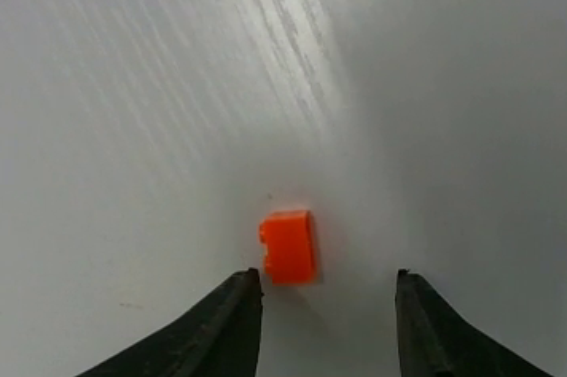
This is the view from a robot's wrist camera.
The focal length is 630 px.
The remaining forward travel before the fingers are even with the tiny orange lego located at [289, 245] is 0.7 cm.
